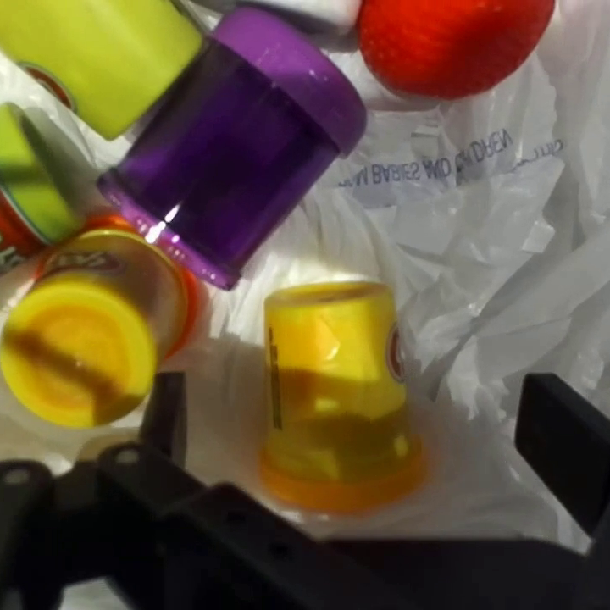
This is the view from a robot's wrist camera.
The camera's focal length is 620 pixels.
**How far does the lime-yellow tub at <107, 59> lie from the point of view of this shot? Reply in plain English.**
Somewhere near 13.6 centimeters.

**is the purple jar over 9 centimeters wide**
No

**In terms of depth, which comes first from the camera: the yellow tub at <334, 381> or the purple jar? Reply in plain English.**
The purple jar.

